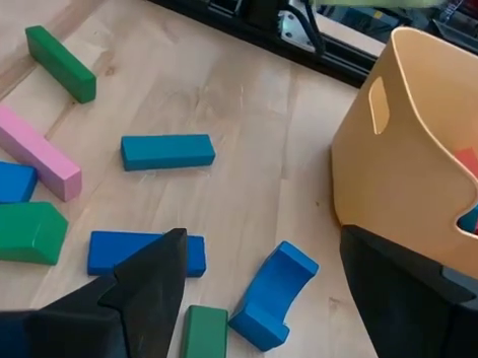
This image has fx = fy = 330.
Would a small pan to the right move the green bar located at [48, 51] closer to the edge of the picture?
yes
Knock the green bar into the blue arch block located at [286, 270]: which way does the blue arch block located at [286, 270] go on camera, left or right?
right
If pixels are streamed from the bottom row upward, does the green bar arrive before the blue arch block located at [286, 270]?
no
